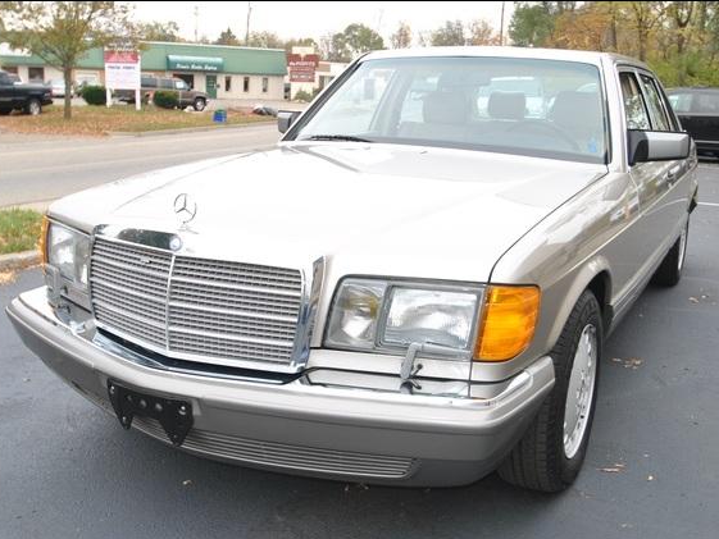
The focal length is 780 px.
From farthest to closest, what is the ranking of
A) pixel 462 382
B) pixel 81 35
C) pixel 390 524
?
pixel 81 35
pixel 390 524
pixel 462 382

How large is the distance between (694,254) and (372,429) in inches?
255

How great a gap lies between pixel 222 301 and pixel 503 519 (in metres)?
1.33

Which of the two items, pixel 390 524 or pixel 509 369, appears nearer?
pixel 509 369

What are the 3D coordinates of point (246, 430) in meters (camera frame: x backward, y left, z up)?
(-2.42, 0.35, -0.50)

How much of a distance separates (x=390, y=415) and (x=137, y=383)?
2.79ft

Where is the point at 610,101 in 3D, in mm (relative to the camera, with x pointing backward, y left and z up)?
(-3853, -1244, 832)

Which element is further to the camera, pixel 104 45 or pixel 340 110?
pixel 104 45

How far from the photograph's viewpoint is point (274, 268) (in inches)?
94.7

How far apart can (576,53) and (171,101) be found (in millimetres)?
37145

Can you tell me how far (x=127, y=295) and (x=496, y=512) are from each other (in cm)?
157

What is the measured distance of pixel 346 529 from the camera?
2801 mm

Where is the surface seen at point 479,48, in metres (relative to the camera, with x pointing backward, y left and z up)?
(-4.36, -0.67, 1.24)

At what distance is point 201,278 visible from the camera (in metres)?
2.50

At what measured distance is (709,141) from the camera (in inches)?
698

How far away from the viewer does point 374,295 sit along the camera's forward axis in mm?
2407

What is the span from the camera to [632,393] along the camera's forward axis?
4.10 m

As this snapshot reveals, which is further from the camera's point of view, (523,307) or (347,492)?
(347,492)

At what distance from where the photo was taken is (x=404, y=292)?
7.86 ft

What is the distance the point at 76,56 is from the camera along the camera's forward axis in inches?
1029

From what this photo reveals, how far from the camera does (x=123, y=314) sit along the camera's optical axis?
2763mm

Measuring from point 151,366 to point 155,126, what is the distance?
996 inches

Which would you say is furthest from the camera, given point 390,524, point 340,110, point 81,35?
point 81,35
